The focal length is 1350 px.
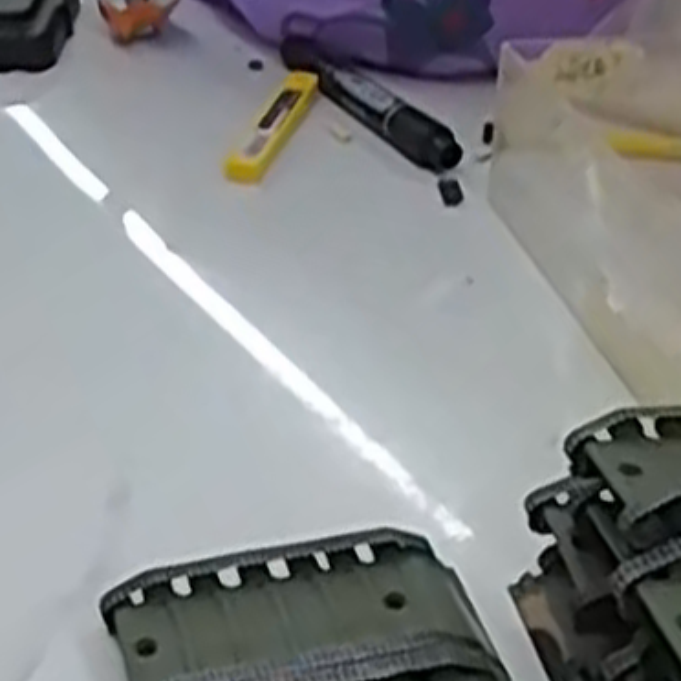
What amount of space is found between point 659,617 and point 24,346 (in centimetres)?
47.8

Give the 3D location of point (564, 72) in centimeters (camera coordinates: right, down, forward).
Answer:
(9.3, -11.1, 55.8)

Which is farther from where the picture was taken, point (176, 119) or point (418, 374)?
point (418, 374)

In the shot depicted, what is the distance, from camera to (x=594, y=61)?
556 mm

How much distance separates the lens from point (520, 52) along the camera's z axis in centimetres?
54.5

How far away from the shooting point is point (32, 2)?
68.5 centimetres

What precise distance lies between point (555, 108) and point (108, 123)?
246 millimetres

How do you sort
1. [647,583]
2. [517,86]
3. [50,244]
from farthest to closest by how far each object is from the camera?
[50,244] → [517,86] → [647,583]

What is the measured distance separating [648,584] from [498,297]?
43.3 centimetres

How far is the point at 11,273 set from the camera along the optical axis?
679 mm

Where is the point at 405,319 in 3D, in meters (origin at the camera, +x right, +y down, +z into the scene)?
(0.036, -0.012, 0.750)

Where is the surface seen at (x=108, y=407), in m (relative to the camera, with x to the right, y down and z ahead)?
(-0.135, 0.039, 0.784)

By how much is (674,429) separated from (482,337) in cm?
39.4

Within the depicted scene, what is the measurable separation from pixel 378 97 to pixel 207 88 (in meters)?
0.111

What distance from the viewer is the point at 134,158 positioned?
694 mm

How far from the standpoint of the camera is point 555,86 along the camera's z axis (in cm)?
56.2

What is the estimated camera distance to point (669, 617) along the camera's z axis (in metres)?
0.299

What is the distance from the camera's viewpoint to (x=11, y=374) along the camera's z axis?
2.370 feet

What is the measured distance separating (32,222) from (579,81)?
0.277 metres

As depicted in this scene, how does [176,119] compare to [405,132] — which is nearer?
[405,132]

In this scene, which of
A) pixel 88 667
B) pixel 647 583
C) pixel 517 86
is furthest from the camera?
pixel 517 86

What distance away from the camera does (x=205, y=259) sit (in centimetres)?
72.4

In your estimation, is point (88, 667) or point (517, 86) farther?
point (517, 86)
